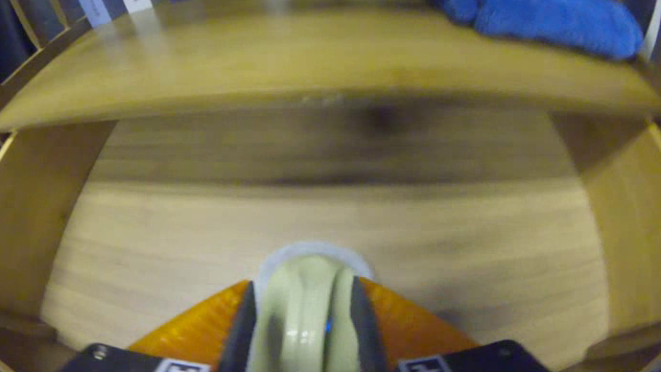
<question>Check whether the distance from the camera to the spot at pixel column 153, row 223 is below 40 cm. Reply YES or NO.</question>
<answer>YES</answer>
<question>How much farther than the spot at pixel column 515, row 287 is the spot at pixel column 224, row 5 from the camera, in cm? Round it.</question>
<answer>3</answer>
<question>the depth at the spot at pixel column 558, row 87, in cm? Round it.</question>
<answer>14</answer>
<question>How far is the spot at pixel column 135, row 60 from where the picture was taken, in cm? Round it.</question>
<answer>17</answer>
